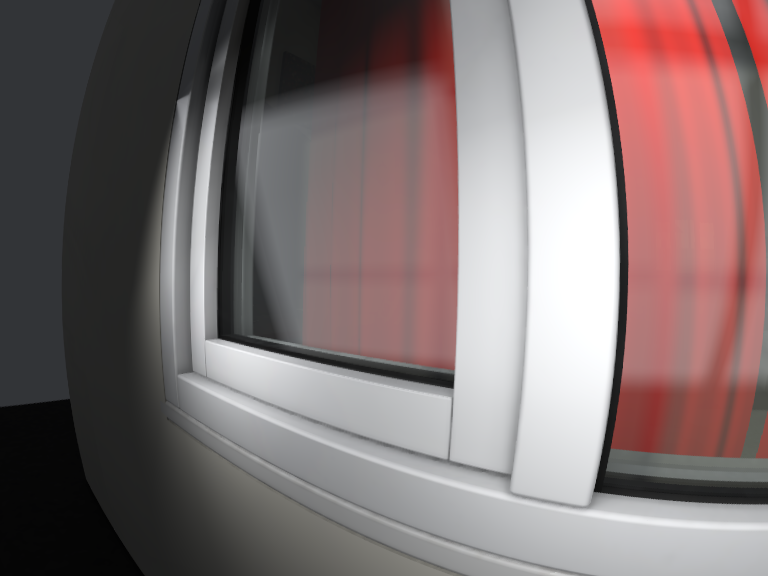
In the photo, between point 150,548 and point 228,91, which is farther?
point 150,548

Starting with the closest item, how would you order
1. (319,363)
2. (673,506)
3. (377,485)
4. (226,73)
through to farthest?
(673,506) → (377,485) → (319,363) → (226,73)

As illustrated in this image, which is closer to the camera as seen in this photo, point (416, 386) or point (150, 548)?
point (416, 386)

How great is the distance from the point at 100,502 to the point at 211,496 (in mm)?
1208

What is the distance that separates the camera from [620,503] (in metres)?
0.169

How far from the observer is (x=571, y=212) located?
178 millimetres

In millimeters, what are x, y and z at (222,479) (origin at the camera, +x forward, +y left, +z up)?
(384, 189, -224)

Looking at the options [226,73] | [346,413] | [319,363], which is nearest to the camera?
[346,413]

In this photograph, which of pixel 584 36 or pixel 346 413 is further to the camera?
pixel 346 413

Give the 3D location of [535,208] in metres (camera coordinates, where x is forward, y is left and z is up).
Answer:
(0.190, -0.080, 0.042)

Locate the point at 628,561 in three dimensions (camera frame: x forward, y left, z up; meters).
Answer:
(0.149, -0.140, -0.157)

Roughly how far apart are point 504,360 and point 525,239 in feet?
0.239

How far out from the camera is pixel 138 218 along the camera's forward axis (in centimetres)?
52.9

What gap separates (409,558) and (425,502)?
2.32 inches

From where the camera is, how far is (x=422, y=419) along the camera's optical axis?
0.833 feet

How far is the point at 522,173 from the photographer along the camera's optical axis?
0.212 meters

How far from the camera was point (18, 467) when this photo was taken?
1092 millimetres

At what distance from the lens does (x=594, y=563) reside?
0.161 meters

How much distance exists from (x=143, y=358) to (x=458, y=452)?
51.3 centimetres

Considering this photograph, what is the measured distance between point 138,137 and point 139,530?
0.899m

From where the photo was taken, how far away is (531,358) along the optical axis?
0.629ft

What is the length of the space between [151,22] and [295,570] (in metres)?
1.047

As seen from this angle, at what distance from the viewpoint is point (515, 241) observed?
216mm
